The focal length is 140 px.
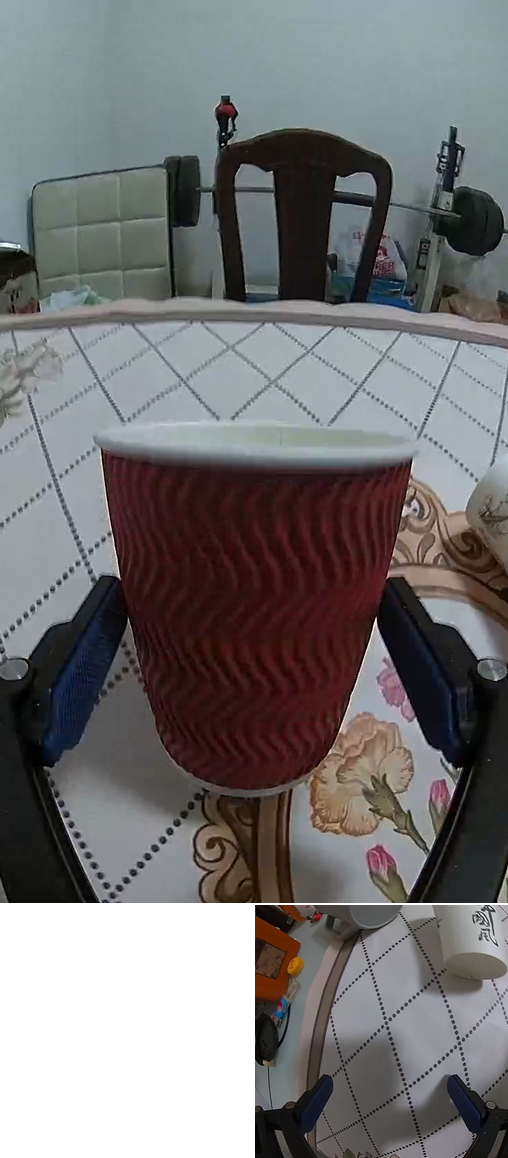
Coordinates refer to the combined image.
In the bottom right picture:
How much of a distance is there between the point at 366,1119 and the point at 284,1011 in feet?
0.61

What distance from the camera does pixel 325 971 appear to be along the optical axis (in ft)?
0.50

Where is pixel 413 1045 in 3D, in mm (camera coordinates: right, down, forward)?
(27, 12, 118)

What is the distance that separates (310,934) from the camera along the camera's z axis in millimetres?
181

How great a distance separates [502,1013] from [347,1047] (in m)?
0.16

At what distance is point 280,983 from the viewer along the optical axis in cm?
16.8

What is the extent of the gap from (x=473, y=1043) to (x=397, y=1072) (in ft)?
0.24

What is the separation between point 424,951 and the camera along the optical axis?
11.8 centimetres

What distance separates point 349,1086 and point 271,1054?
156mm

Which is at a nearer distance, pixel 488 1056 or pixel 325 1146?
pixel 488 1056

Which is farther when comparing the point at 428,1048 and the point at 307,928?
the point at 307,928

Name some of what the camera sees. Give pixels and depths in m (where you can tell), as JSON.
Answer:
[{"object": "yellow cap", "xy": [295, 966], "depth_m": 0.165}, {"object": "black lid", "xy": [260, 1038]}, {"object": "orange box", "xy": [259, 960]}]

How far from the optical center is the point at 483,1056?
0.320 ft

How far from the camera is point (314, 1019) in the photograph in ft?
0.50

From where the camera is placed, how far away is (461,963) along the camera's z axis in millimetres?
80

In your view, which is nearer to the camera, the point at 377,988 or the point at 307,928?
the point at 377,988

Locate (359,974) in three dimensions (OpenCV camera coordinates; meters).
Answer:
(-0.024, -0.060, 0.137)

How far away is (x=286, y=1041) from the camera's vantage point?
0.582 ft
